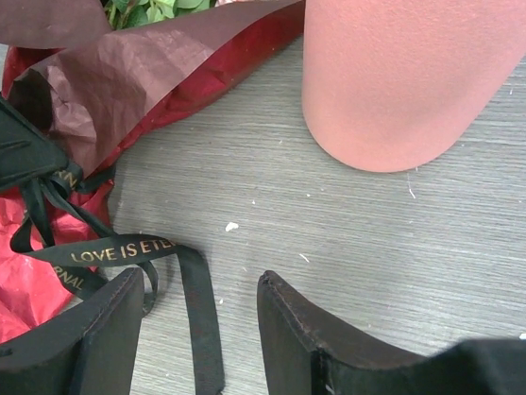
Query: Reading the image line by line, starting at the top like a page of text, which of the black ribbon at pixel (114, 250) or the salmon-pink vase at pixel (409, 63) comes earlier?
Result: the salmon-pink vase
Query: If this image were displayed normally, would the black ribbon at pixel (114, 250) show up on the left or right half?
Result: left
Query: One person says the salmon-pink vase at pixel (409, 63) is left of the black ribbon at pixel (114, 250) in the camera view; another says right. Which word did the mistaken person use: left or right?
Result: left
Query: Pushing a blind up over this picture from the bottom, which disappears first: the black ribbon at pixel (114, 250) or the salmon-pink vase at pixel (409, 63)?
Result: the black ribbon
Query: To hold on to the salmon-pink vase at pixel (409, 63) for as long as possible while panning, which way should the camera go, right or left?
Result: right
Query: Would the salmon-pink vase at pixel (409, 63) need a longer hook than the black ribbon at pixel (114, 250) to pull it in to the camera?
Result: no
